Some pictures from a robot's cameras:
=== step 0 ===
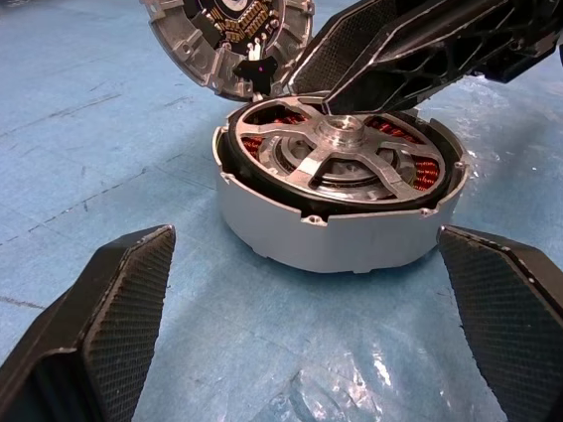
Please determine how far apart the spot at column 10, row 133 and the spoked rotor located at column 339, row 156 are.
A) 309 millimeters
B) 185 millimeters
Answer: B
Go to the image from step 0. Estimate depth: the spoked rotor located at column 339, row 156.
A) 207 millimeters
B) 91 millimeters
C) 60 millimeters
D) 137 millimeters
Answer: D
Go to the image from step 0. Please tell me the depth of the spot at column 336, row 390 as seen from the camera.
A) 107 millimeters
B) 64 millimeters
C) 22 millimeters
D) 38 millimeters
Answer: A
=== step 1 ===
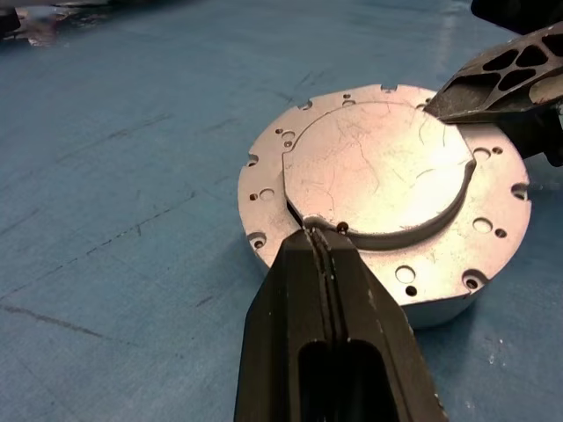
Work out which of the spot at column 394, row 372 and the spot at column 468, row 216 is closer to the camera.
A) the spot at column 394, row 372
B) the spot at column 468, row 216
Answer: A
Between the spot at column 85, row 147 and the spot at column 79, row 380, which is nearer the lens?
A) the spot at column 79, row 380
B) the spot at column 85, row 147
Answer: A
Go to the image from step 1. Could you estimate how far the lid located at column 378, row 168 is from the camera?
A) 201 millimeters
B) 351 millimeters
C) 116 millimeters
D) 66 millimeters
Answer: C
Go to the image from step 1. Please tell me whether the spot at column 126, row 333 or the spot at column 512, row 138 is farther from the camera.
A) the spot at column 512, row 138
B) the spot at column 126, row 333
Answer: A
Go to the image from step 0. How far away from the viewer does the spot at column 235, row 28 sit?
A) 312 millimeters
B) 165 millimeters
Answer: B
